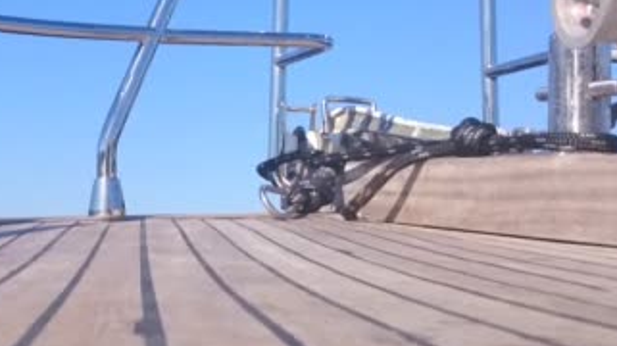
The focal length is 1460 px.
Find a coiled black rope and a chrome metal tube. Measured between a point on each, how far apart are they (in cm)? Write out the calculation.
Coiled black rope: at (410, 156), depth ≈ 199.5 cm
Chrome metal tube: at (577, 87), depth ≈ 195.7 cm
Gap in the image plane ≈ 23.5 cm
Depth gap = 199.5 − 195.7 = 3.8 cm
Total distance = √(gap in the image plane² + depth gap²) = √(23.5² + 3.8²) = 23.8 cm
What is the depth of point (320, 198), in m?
2.149
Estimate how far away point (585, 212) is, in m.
1.650
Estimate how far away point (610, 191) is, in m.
1.622
